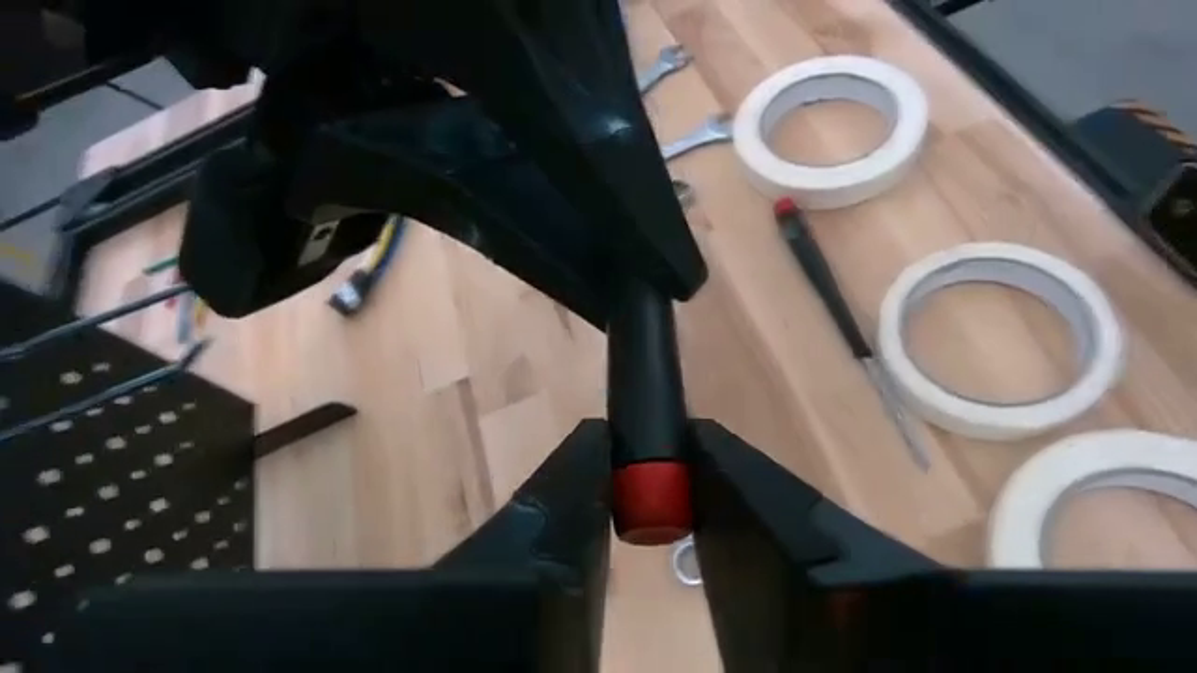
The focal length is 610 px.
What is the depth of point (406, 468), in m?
0.36
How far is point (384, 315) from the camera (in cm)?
43.0
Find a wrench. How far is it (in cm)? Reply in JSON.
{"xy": [670, 58], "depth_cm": 46.9}
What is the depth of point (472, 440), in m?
0.36
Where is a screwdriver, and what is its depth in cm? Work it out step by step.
Location: (792, 223)
Opposite edges: (779, 200), (924, 470)
Apparent span = √((924 − 779)² + (470 − 200)²) = 306 px
Actual span ≈ 17.1 cm
Depth = focal length × actual span ÷ apparent span = 610 × 17.1 ÷ 306 = 34.1 cm
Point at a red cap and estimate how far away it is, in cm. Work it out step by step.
Location: (649, 485)
Opposite edges: (652, 462), (652, 544)
Apparent span = 544 − 462 = 82 px
Actual span ≈ 1.3 cm
Depth = focal length × actual span ÷ apparent span = 610 × 1.3 ÷ 82 = 9.7 cm
